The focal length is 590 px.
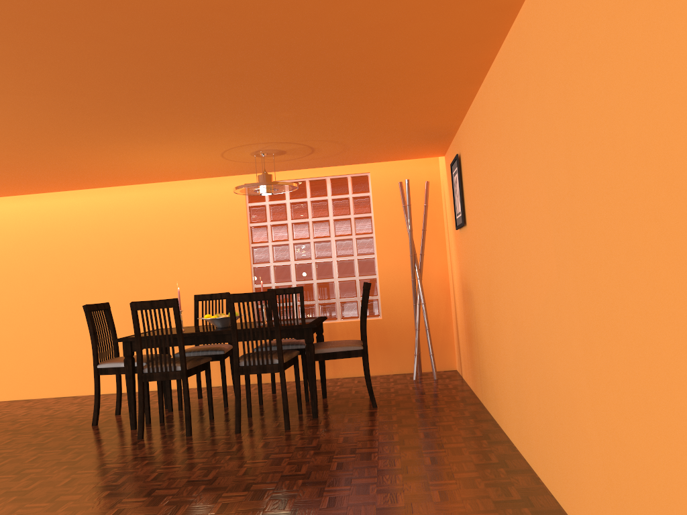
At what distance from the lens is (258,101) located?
2.84m

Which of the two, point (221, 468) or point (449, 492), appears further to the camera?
point (221, 468)

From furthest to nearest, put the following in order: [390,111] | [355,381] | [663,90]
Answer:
[355,381] > [390,111] > [663,90]

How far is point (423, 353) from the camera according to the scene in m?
4.98

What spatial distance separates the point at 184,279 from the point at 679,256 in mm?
4513

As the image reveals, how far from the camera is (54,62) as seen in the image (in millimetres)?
2180

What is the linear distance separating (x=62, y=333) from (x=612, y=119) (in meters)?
5.02

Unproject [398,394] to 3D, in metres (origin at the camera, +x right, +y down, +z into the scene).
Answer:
(0.38, 0.96, 4.14)

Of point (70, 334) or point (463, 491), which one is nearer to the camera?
point (463, 491)

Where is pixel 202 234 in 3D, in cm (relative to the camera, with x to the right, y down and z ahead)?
(-121, -20, 514)

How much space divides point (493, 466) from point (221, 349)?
2.29m

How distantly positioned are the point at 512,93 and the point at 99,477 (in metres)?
2.49

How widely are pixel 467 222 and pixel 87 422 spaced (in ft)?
9.37

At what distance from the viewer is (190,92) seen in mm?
2640

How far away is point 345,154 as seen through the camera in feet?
13.9

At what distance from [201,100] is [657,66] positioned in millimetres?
2103

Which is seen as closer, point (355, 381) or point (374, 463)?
point (374, 463)

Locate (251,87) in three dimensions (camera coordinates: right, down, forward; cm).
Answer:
(-41, -75, 263)

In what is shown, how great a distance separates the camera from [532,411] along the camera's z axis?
7.75ft

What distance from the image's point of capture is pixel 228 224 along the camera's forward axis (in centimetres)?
512

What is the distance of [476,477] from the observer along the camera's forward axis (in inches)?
94.2

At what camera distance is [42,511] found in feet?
7.84

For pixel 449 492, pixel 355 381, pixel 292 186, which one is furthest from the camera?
pixel 355 381
